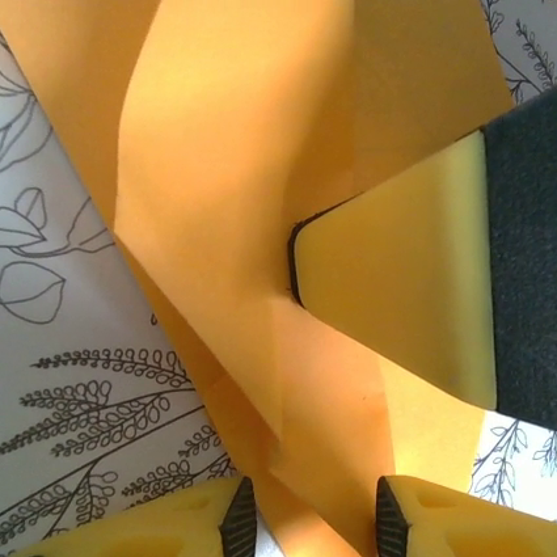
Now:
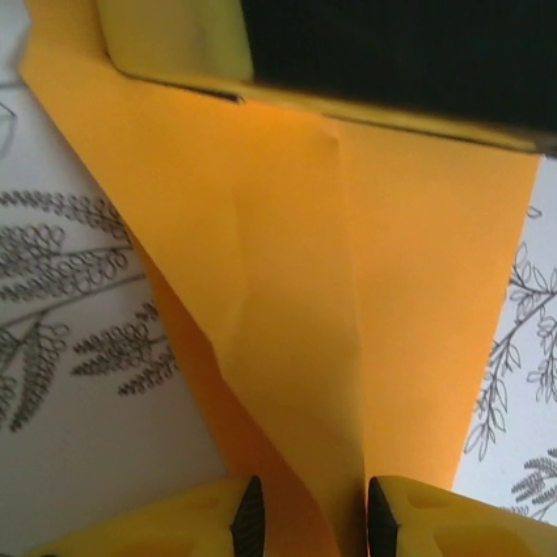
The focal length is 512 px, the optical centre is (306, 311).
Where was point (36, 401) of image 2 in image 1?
hidden
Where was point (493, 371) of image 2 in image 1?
[502, 455]
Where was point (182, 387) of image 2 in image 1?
hidden
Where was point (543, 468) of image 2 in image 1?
hidden
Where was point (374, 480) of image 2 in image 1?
on the gripper
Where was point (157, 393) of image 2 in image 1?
hidden
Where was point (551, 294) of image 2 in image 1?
hidden
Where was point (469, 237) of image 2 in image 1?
hidden
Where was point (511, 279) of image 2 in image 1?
hidden
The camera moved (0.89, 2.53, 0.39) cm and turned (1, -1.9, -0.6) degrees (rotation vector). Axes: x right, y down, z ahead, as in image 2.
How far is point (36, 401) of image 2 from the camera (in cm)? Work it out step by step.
Same point in image 1: hidden, so can't triangulate
Estimated depth ≈ 7.9 cm
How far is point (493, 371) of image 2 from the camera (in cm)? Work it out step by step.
Same point in image 1: (502, 455)
Lens distortion: small
With the camera's turn undone = (502, 455) rotated by (-1, 1.9, 0.6) degrees = (521, 469)
Parallax in y = 469 − 371 = 98 px
Pixels from centre = 469 − 311 = 158 px
Depth = (focal length × move down − pixels from centre × move ahead) ÷ parallax = (512 × 2.53 − 158 × 0.39) ÷ 98 = (1295.36 − 61.62) ÷ 98 = 1233.74 ÷ 98 = 12.6 cm
